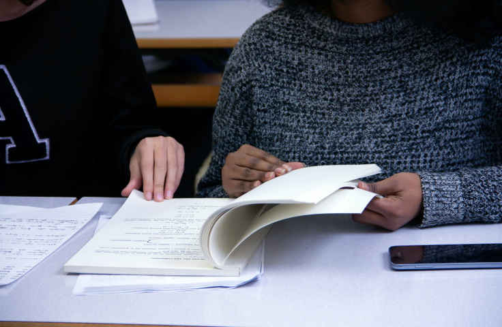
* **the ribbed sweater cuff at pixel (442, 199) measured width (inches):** 2.7
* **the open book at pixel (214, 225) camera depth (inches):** 28.4
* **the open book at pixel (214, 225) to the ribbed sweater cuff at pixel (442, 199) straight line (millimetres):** 314
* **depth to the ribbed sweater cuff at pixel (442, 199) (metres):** 0.813
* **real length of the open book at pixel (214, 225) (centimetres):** 40.5
